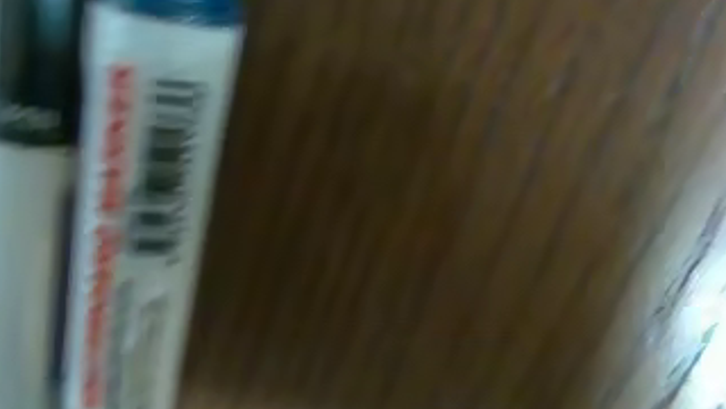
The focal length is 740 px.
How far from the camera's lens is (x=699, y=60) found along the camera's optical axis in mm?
82

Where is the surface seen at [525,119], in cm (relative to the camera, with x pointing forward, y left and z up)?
(8.6, -1.8, 0.9)

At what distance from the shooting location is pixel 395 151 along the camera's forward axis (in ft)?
0.293

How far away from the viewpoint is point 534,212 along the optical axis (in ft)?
0.292

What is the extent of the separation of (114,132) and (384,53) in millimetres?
32

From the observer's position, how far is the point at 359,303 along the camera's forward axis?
96 mm

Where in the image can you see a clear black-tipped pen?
(7,210)

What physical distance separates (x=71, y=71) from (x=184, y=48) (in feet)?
0.049

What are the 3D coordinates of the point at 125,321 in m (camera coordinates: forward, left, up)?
(0.086, 0.029, -0.014)

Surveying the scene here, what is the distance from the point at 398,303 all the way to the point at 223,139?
0.030 meters

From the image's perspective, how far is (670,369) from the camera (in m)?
0.092

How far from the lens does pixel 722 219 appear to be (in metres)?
0.086

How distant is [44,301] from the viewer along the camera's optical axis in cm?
9.0

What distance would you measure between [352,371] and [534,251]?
2.9 centimetres

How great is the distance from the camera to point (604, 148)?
8.6 centimetres
